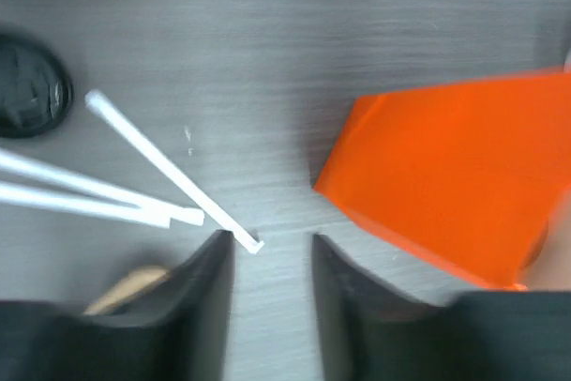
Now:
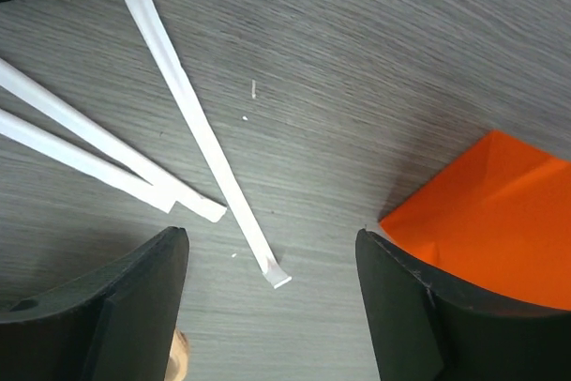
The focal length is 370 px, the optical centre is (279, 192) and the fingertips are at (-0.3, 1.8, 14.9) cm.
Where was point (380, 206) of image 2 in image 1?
[308, 176]
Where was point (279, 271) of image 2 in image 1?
[260, 246]
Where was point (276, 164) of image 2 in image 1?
[222, 172]
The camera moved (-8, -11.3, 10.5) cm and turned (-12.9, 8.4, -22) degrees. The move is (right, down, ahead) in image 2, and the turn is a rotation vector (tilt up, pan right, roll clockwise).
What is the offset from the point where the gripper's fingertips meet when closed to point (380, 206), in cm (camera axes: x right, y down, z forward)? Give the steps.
Same point in image 1: (308, 176)
Lens distortion: small
Without the rotation = (308, 176) rotated by (12.9, -8.4, 22) degrees = (275, 94)
Parallax in y = 94 - 206 = -112 px
Pixels from centre = 94 - 192 = -98 px
Depth = (focal length * move down - pixels from centre * move ahead) / parallax = (370 * (-11.3) - (-98) * 10.5) / (-112) = (-4181 - (-1029)) / (-112) = -3152 / (-112) = 28.1 cm
Right of the camera = (x - centre x) * depth / focal length = (380 - 279) * 28.1 / 370 = 7.7 cm
Down from the camera = (y - centre y) * depth / focal length = (206 - 192) * 28.1 / 370 = 1.1 cm
Offset = (right, down, depth) - fingertips = (7.7, 1.1, 28.1) - (-0.3, 1.8, 14.9) = (8.0, -0.7, 13.2) cm
Between the fingers? no
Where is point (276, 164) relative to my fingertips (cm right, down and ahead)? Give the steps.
Same point in image 1: (222, 172)
Lens distortion: small
Without the rotation = (222, 172) rotated by (12.9, -8.4, 22) degrees = (191, 53)
Parallax in y = 53 - 164 = -111 px
Pixels from centre = 53 - 192 = -139 px
Depth = (focal length * move down - pixels from centre * move ahead) / parallax = (370 * (-11.3) - (-139) * 10.5) / (-111) = (-4181 - (-1459.5)) / (-111) = -2721.5 / (-111) = 24.5 cm
Right of the camera = (x - centre x) * depth / focal length = (276 - 279) * 24.5 / 370 = -0.2 cm
Down from the camera = (y - centre y) * depth / focal length = (164 - 192) * 24.5 / 370 = -1.9 cm
Offset = (right, down, depth) - fingertips = (-0.2, -1.9, 24.5) - (-0.3, 1.8, 14.9) = (0.1, -3.7, 9.6) cm
Between the fingers? no
